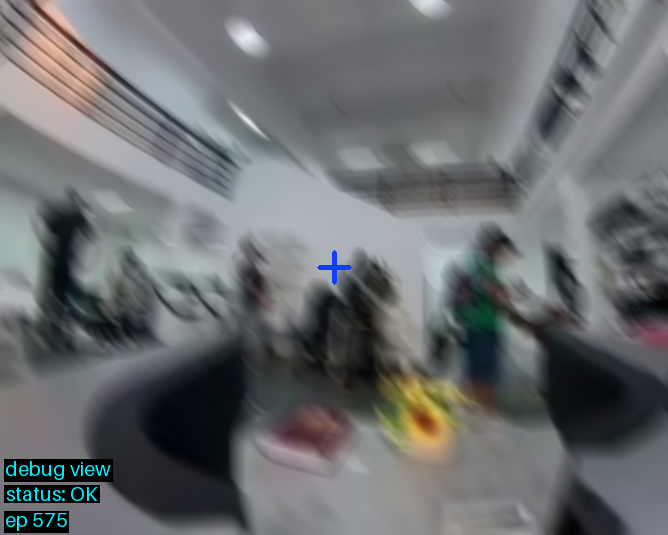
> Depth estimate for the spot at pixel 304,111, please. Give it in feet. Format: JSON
{"answer_ft": 19.8}
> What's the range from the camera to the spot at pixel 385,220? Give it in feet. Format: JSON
{"answer_ft": 12.7}
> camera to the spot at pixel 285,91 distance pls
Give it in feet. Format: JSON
{"answer_ft": 17.5}
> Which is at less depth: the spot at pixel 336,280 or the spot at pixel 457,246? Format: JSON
{"answer": "spot at pixel 336,280"}
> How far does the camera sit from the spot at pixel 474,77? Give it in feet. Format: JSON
{"answer_ft": 12.7}
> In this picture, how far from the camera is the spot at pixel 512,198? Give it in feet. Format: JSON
{"answer_ft": 14.3}
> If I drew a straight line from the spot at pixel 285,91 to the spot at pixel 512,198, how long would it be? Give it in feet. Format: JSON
{"answer_ft": 19.1}
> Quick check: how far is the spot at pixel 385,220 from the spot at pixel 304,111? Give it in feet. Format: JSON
{"answer_ft": 14.0}
